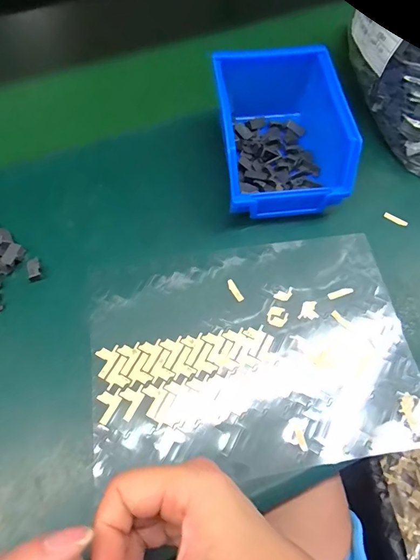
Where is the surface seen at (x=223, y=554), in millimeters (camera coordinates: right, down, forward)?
(5, 105, 149)

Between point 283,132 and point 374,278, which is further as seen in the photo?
point 283,132

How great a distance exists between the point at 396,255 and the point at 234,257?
146 mm

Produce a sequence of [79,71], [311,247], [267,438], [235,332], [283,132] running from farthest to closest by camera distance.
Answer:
[79,71] → [283,132] → [311,247] → [235,332] → [267,438]

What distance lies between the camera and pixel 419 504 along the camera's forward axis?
572 millimetres

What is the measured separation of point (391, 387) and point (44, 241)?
31.2cm

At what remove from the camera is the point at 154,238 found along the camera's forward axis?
34.6 cm

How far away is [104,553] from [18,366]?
0.183 m

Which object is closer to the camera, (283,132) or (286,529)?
(286,529)

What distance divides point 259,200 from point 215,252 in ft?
0.190

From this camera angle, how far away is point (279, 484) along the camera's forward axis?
0.875 feet

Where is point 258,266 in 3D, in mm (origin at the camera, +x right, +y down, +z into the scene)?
(43, -12, 342)

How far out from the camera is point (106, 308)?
32.3 cm

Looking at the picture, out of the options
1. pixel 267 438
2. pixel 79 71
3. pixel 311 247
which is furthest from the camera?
pixel 79 71

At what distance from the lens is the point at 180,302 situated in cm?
32.6

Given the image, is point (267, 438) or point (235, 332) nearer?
point (267, 438)

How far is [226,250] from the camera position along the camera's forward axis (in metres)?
0.346

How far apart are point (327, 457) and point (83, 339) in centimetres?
20.3

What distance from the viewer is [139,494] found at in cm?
17.0

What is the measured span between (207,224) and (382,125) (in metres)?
0.214

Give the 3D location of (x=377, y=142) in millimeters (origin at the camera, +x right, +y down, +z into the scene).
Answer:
(178, -147, 417)

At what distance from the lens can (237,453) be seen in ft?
0.905

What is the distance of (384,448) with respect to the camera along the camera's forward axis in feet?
0.904
